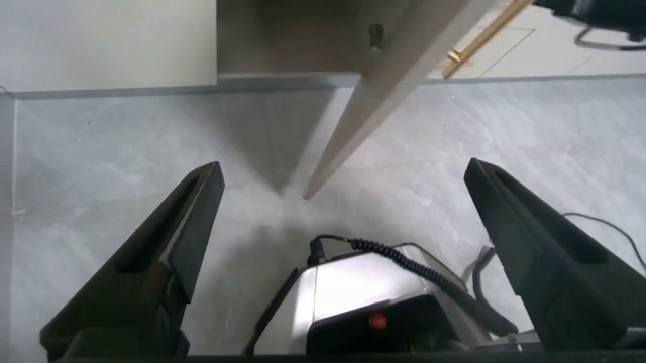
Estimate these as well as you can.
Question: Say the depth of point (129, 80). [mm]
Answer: 685 mm

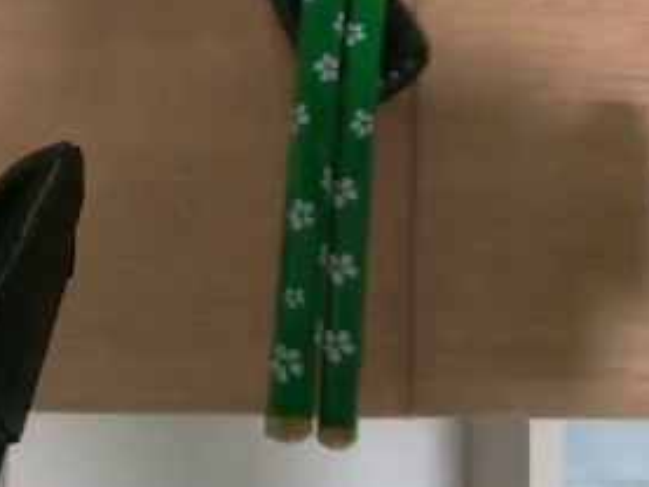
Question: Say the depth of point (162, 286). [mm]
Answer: 150 mm

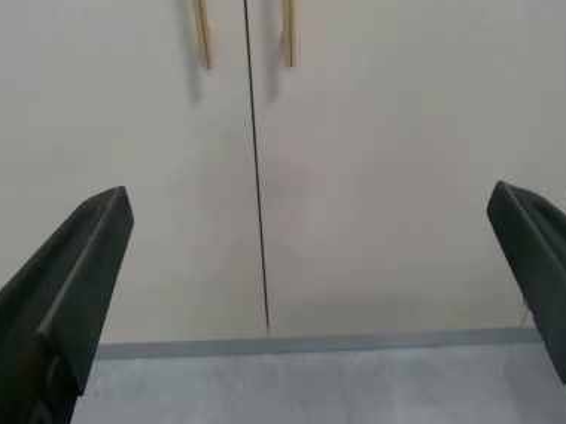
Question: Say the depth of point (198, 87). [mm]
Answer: 505 mm

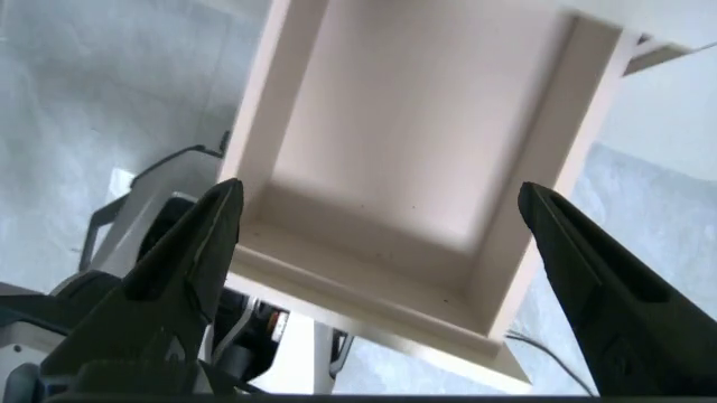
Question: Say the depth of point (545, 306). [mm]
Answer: 863 mm

